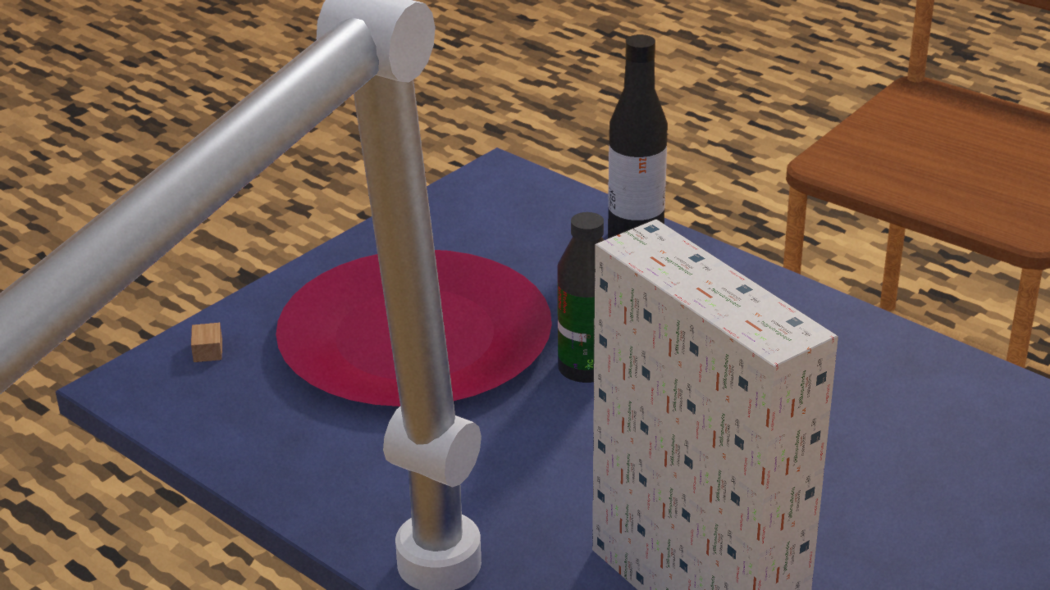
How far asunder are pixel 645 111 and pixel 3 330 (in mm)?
958

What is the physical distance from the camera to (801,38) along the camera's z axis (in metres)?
4.061

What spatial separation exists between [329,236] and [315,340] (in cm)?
169.5

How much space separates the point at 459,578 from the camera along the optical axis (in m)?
1.388

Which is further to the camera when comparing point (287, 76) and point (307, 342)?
point (307, 342)

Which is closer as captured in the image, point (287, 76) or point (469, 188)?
point (287, 76)

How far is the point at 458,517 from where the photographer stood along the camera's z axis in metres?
1.379

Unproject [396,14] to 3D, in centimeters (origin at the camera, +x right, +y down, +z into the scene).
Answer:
(-8.1, -17.8, 108.7)

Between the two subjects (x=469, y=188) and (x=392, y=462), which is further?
(x=469, y=188)

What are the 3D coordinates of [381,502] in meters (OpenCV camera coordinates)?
(-0.124, 0.180, 1.488)

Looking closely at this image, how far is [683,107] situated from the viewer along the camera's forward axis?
12.400 feet

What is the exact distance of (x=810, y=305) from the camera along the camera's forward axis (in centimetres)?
173.1

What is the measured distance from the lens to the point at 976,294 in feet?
10.338

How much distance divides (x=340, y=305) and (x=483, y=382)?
0.204 metres

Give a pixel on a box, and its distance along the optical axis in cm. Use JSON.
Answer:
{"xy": [704, 420], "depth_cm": 122.7}

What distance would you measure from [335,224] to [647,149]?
1712 millimetres

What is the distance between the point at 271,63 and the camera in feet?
13.103

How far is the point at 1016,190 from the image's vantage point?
2557 millimetres
